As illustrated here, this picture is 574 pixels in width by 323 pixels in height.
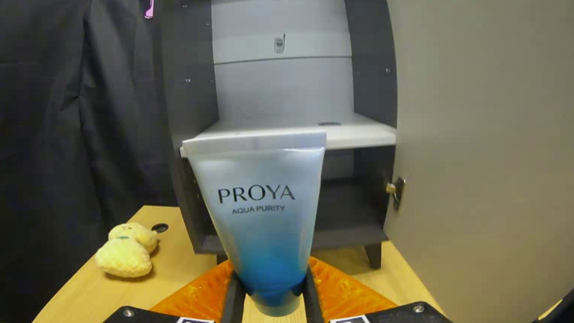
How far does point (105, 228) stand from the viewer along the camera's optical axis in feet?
2.638

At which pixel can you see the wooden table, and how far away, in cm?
(105, 305), 31.1 cm

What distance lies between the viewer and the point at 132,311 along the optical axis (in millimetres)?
63

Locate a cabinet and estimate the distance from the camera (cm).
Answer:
(187, 43), 36.5 cm

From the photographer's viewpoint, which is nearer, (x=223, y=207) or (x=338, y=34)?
(x=223, y=207)

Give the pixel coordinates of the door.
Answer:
[497, 120]

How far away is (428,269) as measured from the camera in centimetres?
26.5

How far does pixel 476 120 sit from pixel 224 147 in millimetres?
232

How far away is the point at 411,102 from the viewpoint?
11.83 inches

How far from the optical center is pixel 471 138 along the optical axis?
19.4 centimetres

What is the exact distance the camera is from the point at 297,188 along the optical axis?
85 mm

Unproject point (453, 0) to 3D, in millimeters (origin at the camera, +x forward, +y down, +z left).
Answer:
(155, -188, -177)

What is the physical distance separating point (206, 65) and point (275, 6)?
256 millimetres

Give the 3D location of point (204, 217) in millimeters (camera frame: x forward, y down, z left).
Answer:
(432, 120, 152)

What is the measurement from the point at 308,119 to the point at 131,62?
754 millimetres

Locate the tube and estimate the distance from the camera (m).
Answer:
[261, 211], 0.087 m

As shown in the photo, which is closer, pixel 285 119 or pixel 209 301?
pixel 209 301

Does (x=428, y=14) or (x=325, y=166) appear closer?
(x=428, y=14)

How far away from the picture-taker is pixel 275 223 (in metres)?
0.090

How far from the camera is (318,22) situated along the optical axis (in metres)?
0.521

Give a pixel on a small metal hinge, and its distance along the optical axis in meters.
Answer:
[395, 193], 0.372 meters

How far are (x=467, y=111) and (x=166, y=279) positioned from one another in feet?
2.015

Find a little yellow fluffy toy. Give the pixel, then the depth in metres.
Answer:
[127, 251], 0.420 metres
